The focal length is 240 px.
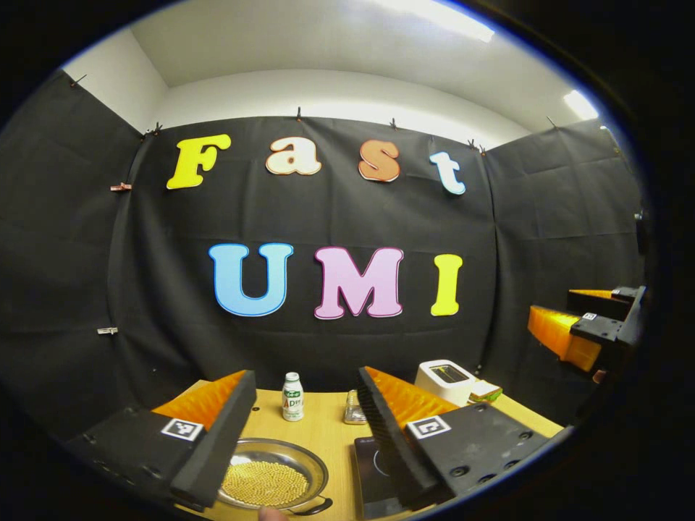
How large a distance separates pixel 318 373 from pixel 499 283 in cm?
101.4

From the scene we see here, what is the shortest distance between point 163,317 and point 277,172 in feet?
2.824

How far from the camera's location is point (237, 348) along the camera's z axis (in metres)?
0.782

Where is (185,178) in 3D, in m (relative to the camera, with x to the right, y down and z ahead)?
(-0.694, -0.429, 0.782)

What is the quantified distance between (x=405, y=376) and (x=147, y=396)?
119.0 cm

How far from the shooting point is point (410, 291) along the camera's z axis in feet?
3.087

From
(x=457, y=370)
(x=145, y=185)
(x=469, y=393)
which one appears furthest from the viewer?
(x=145, y=185)

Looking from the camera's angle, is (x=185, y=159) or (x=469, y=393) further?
(x=185, y=159)

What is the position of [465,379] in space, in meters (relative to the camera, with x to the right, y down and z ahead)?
(0.368, 0.380, 0.530)

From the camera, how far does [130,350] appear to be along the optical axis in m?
0.609

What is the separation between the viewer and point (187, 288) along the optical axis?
75.3 cm

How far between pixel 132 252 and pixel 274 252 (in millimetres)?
680

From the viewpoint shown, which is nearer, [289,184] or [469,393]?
[469,393]

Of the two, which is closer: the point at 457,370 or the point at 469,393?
the point at 469,393

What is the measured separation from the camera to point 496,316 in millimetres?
1005

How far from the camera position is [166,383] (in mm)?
661

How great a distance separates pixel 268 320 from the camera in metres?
0.826

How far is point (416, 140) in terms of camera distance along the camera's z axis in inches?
42.11

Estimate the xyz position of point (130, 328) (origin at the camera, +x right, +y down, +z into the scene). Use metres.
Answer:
(-0.936, 0.349, 0.644)

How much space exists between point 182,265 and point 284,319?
0.490 m

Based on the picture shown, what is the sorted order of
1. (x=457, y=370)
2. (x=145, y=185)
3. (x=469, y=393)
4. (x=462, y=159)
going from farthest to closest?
(x=462, y=159)
(x=145, y=185)
(x=457, y=370)
(x=469, y=393)

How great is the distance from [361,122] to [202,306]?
4.088ft

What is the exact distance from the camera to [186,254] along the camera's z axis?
0.766 metres
